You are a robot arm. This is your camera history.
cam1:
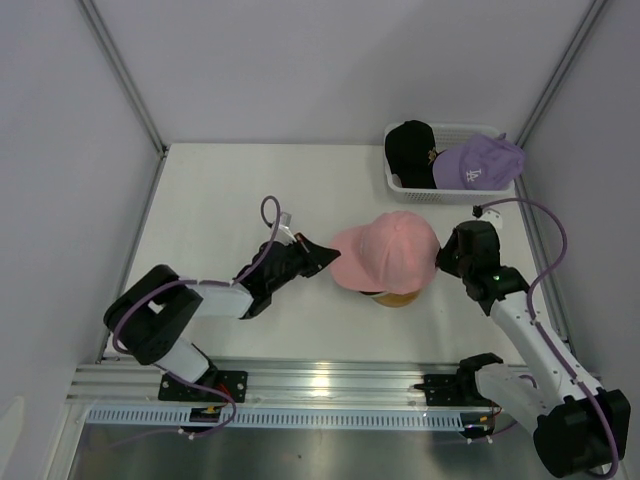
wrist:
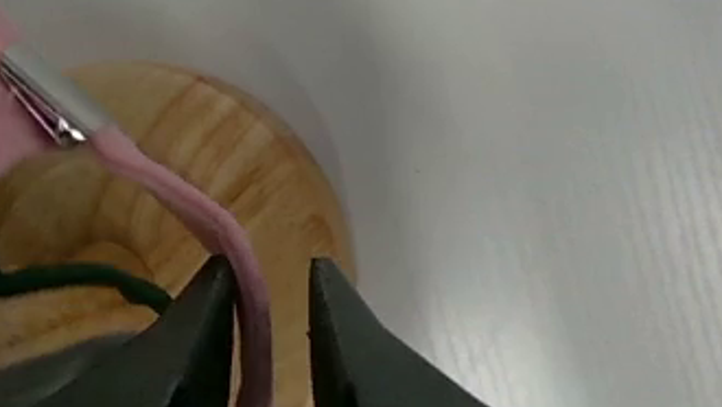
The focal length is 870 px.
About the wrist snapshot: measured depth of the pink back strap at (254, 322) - 13.5 centimetres
